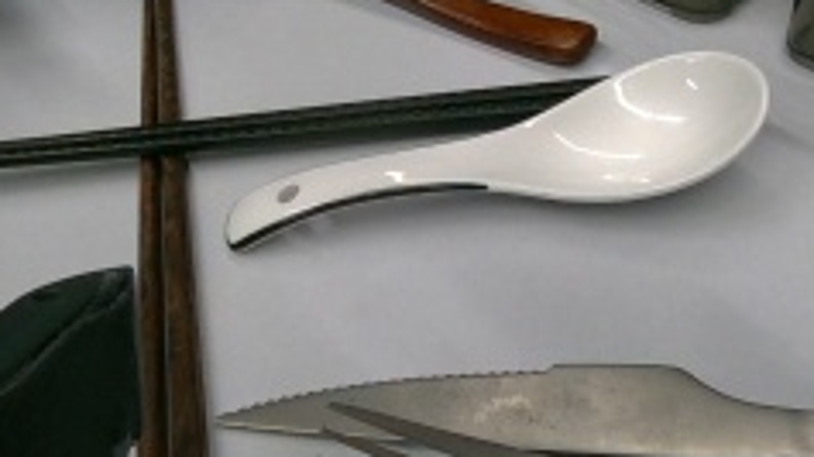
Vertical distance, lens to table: 0.138 metres.
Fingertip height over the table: 0.049 metres.
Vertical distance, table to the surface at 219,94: 0.000 metres.
